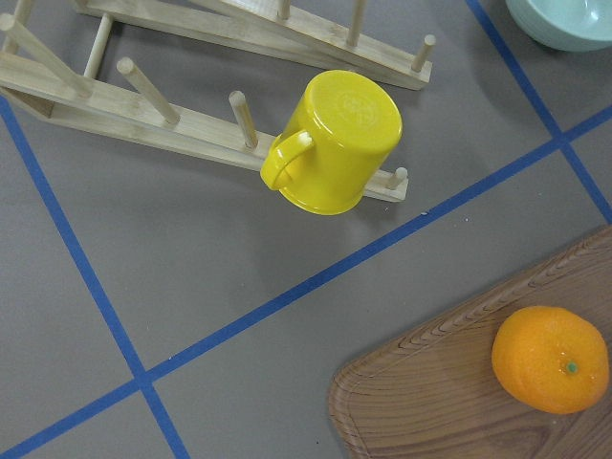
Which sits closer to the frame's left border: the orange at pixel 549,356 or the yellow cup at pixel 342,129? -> The yellow cup.
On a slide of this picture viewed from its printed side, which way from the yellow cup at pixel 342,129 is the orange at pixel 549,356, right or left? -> Right.
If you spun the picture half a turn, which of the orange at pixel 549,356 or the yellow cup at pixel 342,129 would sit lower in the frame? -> The yellow cup.
